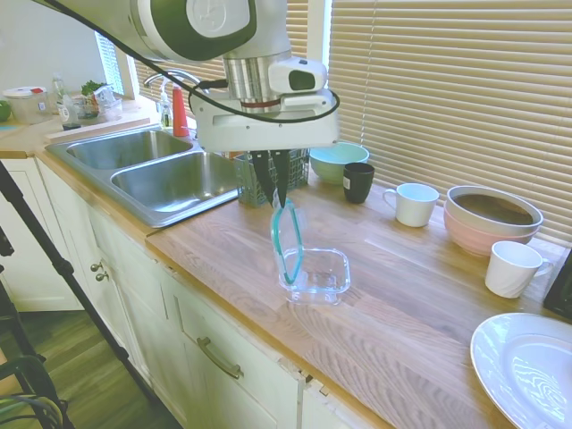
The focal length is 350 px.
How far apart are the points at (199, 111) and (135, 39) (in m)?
0.117
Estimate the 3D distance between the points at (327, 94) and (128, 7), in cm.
23.2
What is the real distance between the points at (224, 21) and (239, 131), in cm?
15.7
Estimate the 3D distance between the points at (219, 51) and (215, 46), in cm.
1.1
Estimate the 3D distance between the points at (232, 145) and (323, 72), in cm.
15.9
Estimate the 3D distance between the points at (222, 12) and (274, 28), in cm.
8.0
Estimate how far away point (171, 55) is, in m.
0.359
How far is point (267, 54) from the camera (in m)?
0.406
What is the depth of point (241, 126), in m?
0.478
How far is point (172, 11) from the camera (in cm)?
31.8
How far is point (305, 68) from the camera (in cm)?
41.6
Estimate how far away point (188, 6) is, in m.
0.320
